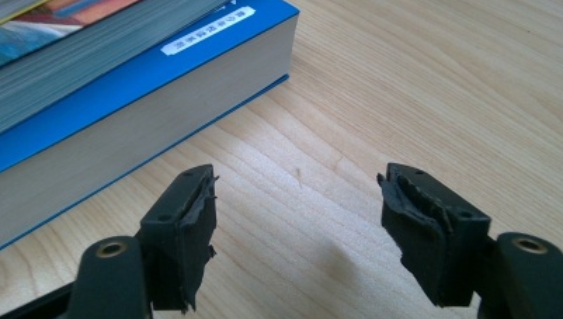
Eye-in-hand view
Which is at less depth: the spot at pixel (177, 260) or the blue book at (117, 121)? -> spot at pixel (177, 260)
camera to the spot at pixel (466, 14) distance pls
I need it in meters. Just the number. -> 0.219
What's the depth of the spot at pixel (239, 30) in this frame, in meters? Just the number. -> 0.130
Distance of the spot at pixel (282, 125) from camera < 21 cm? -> yes
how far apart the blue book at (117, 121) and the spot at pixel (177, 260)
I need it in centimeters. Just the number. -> 6.6
